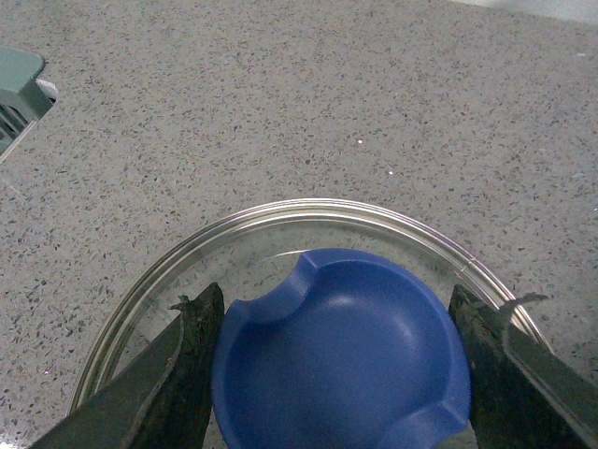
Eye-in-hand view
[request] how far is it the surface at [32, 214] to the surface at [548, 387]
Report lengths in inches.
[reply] 8.8 in
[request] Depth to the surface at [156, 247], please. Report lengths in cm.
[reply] 18.0 cm
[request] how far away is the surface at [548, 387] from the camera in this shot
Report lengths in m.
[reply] 0.064 m
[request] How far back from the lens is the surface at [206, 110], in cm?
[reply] 22.8 cm
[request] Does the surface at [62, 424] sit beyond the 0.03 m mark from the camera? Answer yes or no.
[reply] yes
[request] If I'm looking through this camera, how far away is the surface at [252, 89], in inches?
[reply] 9.4 in
